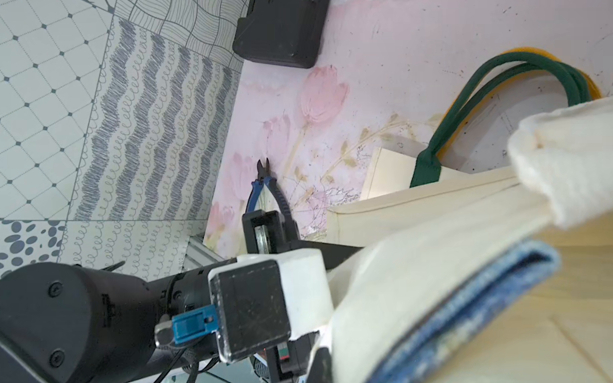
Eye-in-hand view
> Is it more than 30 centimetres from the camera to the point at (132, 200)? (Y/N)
Y
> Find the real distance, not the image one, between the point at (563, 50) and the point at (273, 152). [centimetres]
51.1
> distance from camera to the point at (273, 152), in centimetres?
70.0
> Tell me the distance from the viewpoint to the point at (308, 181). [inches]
25.1
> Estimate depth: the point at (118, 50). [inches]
24.9
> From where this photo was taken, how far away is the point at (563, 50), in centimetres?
38.8
